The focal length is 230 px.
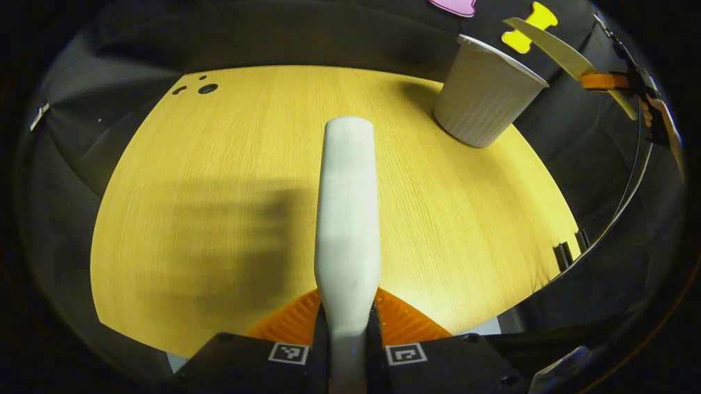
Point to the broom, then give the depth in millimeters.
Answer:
[347,212], 119 millimeters

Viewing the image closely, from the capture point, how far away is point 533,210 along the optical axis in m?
0.376

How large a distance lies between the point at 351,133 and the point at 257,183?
0.202 meters

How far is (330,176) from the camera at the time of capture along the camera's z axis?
0.130m

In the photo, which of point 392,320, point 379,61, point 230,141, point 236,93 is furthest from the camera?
point 379,61

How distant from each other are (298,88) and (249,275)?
43.6cm

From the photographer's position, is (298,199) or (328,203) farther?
(298,199)

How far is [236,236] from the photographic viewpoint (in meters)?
0.247

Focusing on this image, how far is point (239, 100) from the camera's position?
1.266ft

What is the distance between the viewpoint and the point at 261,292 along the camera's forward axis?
0.717ft

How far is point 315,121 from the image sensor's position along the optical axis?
0.383 meters

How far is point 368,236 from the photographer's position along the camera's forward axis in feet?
0.378

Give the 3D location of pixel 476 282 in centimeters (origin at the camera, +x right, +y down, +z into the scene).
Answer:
(18.7, 14.5, 27.1)

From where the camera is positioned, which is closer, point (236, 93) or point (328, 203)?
point (328, 203)

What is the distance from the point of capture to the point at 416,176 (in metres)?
0.355

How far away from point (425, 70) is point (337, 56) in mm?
269

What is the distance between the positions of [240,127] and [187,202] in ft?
0.589

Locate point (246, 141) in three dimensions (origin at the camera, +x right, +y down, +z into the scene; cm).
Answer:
(-17.2, -10.4, 33.0)
